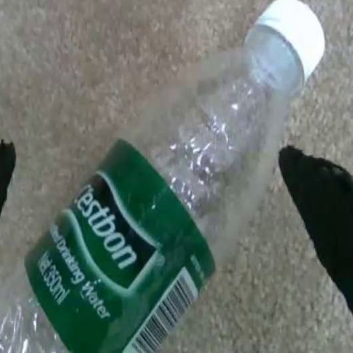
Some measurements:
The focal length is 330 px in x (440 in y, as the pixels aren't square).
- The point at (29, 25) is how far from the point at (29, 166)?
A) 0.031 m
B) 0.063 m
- B
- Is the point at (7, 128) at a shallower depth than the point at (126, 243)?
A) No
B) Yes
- A
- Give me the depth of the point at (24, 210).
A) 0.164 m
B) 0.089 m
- A
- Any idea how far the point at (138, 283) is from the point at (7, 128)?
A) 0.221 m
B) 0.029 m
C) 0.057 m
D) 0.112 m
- D
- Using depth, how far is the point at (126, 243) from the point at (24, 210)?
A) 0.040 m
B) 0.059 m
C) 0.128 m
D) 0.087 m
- D
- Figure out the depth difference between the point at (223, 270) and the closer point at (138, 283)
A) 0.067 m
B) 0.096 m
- A
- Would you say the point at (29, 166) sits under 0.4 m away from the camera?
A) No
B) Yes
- B
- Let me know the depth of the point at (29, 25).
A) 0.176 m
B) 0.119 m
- A
